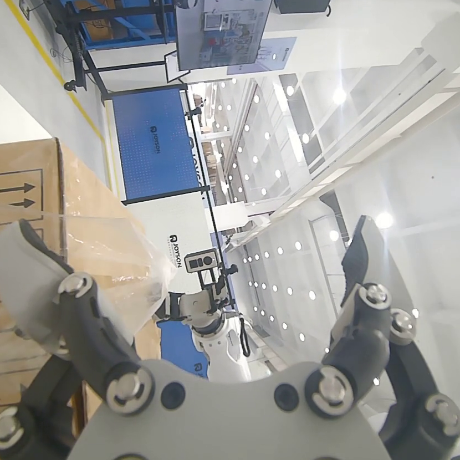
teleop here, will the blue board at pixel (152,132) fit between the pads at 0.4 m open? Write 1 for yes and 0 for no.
0
